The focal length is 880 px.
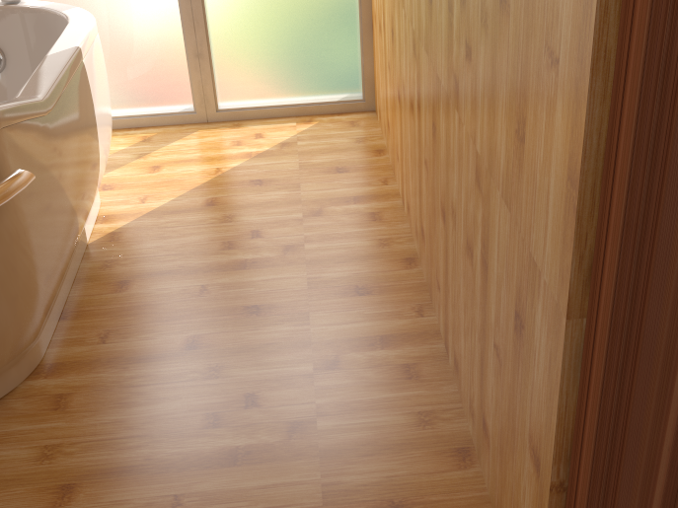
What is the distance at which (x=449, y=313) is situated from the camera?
6.78 feet

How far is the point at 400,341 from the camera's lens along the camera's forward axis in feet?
7.26

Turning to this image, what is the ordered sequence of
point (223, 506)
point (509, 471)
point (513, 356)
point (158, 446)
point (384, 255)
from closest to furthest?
point (513, 356) < point (509, 471) < point (223, 506) < point (158, 446) < point (384, 255)

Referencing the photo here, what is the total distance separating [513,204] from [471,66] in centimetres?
36

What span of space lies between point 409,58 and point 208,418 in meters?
1.14

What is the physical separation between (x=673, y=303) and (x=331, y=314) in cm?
140

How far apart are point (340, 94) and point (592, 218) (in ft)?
8.97

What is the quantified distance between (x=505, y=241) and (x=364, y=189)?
162cm

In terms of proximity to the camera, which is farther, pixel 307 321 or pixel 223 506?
pixel 307 321

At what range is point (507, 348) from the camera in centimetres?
146

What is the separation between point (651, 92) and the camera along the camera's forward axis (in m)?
0.88

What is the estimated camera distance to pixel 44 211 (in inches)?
82.6

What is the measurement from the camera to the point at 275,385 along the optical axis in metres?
2.08

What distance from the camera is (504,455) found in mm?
1544

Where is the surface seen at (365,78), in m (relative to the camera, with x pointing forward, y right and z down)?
(3.61, 0.11, -0.72)

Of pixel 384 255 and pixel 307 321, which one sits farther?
pixel 384 255

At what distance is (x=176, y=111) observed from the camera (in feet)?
11.9

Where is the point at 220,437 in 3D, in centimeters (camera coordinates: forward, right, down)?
(193, -26, 41)

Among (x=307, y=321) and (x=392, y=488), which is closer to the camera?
(x=392, y=488)

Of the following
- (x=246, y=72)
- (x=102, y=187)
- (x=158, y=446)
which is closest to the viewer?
(x=158, y=446)

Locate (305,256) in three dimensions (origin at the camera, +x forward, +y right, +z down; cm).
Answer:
(262, -10, 1)

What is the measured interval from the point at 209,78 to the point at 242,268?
126 cm

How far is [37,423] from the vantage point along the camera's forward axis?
2.01 metres
